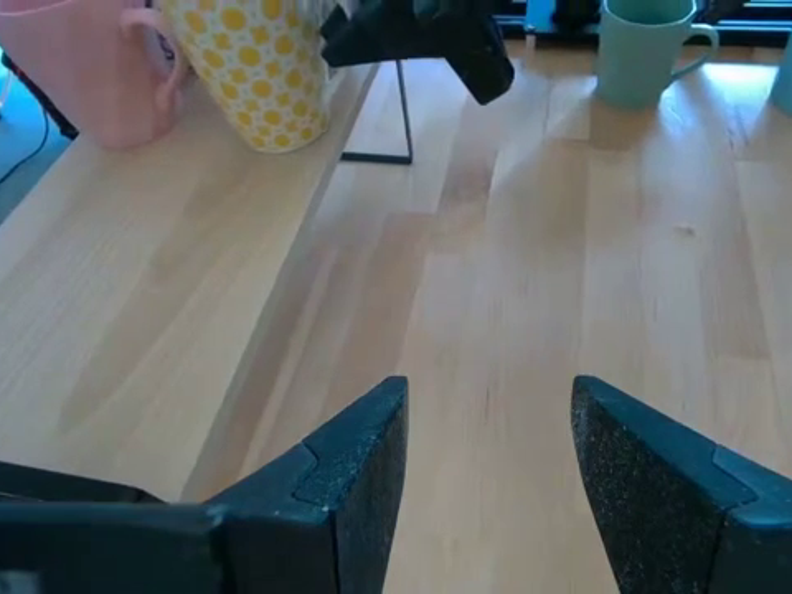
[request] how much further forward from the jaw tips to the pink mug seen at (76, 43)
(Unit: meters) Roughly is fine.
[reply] 0.23 m along the approach axis.
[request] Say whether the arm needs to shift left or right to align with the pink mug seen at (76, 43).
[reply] Should be left.
